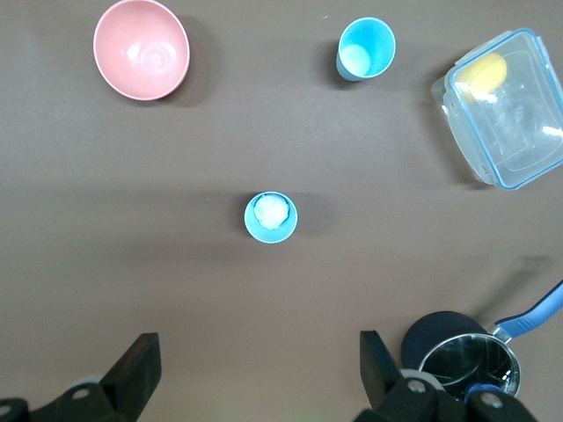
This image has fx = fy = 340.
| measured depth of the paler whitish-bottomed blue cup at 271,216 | 0.557 m. |
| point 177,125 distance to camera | 0.543 m. |
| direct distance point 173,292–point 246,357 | 0.179 m. |
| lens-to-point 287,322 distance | 0.610 m. |
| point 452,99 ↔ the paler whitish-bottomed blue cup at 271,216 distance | 0.319 m. |
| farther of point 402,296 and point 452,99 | Point 402,296. |
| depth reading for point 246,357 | 0.622 m. |
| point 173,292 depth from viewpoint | 0.595 m. |
